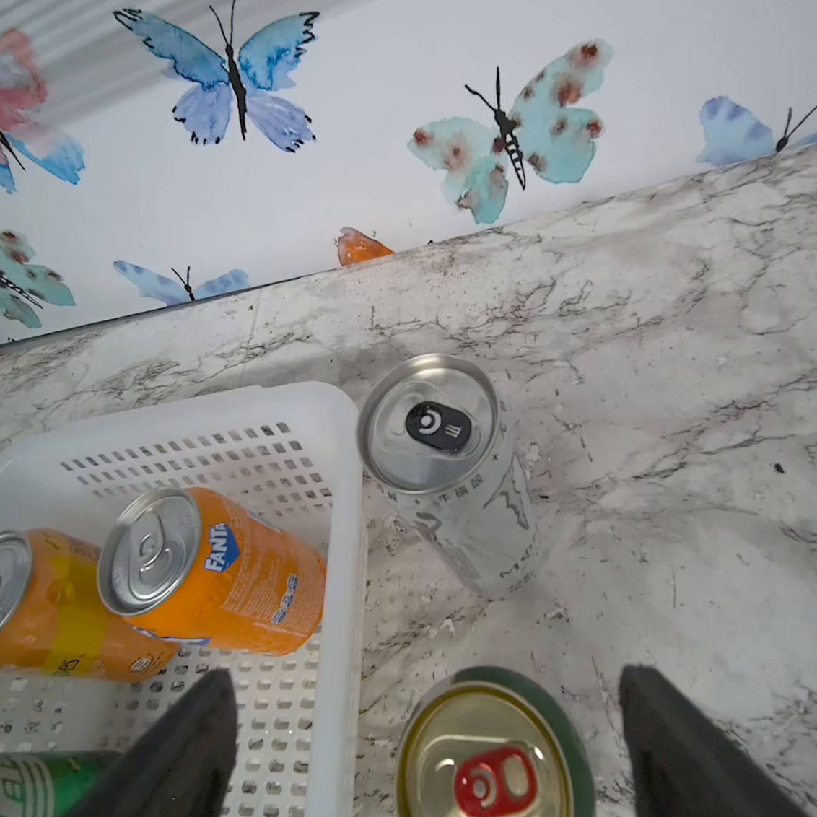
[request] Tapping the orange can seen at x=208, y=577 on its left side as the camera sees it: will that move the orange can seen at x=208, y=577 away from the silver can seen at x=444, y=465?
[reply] no
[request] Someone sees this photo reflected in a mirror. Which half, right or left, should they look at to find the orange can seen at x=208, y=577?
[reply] right
